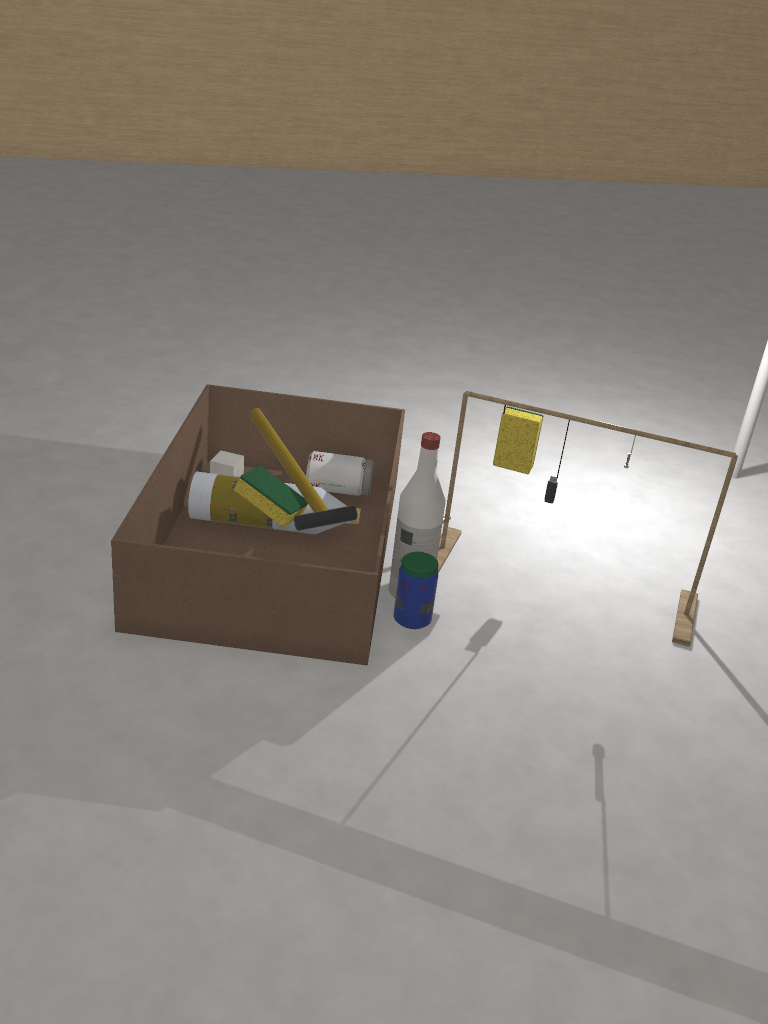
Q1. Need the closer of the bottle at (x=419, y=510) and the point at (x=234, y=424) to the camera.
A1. The bottle at (x=419, y=510).

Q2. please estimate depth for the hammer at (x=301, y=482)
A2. 1.82 m.

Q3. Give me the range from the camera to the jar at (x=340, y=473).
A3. 1.98 m.

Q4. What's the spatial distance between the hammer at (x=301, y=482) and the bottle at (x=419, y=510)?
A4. 0.28 m.

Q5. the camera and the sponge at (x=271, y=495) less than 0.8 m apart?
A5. No.

